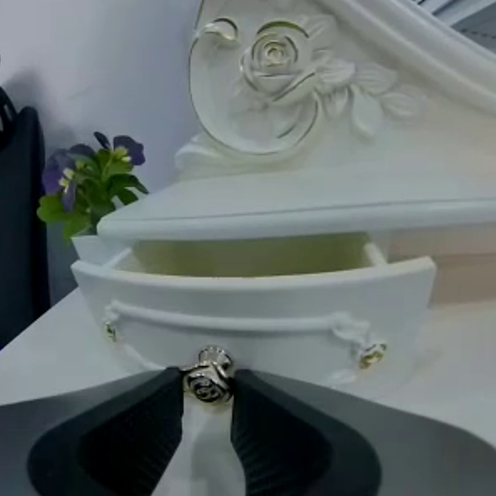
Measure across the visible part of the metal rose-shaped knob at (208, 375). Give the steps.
True size ≈ 2.1 cm
Opposite edges: (208, 348), (208, 403)
Size in the image = 403 - 348 = 55 px
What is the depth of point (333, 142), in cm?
19.9
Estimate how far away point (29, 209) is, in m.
0.292
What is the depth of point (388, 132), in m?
0.180
